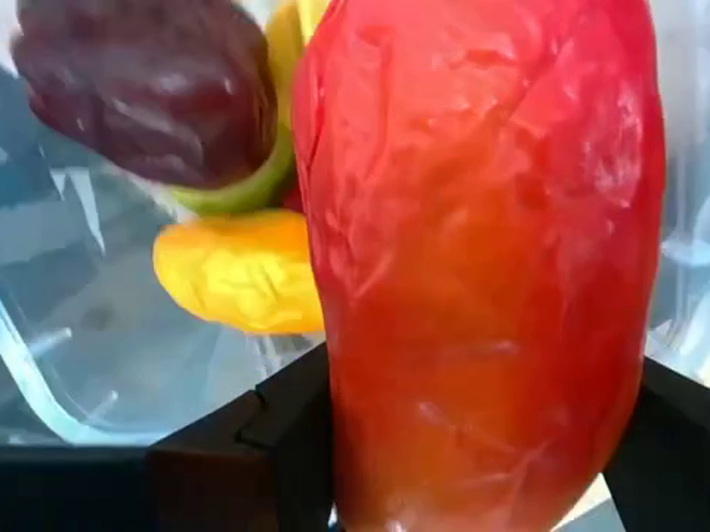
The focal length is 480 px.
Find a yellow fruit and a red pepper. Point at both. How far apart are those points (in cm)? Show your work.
Yellow fruit: at (231, 260), depth: about 19.6 cm
Red pepper: at (477, 124), depth: about 6.1 cm
Difference across the image: about 8.6 cm
Depth difference = 19.6 - 6.1 = 13.5 cm
Straight-line distance = sqrt(difference across the image^2 + depth difference^2) = sqrt(8.6^2 + 13.5^2) = 16.0 cm
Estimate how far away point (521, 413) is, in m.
0.07
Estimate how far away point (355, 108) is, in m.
0.07
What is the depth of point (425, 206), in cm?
6.3
